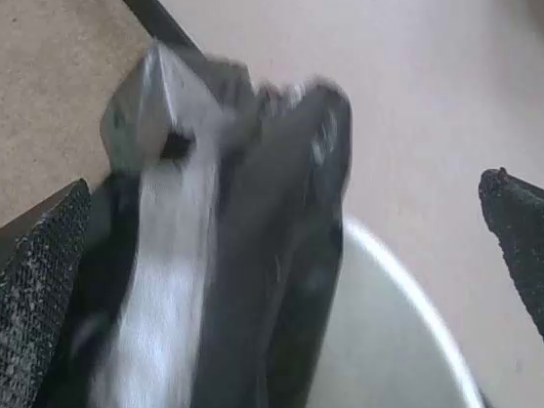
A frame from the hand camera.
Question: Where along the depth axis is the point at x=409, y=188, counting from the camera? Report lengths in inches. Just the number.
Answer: 21.9

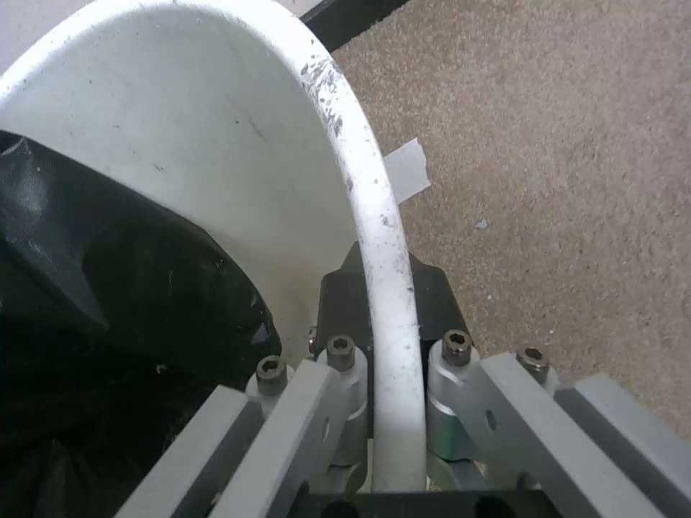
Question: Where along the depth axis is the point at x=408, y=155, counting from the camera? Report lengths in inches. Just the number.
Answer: 14.5

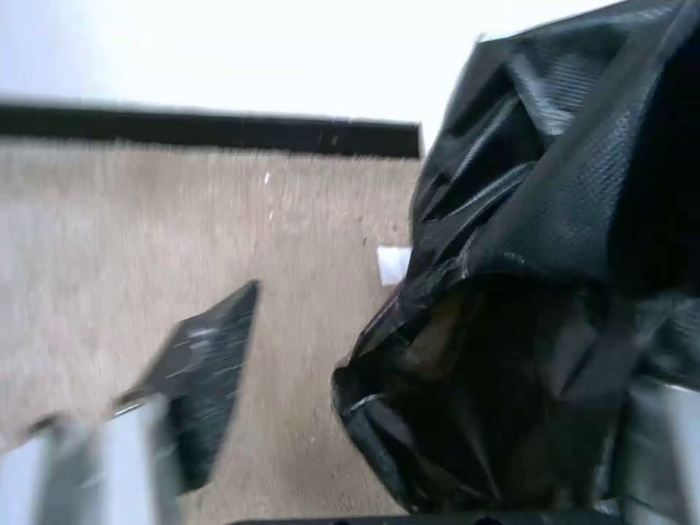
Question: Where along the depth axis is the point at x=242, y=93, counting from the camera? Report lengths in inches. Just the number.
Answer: 21.0

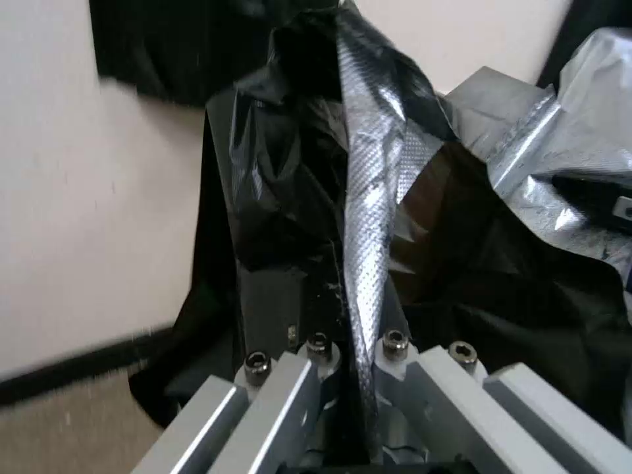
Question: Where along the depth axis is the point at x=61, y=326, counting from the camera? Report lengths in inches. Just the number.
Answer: 19.9

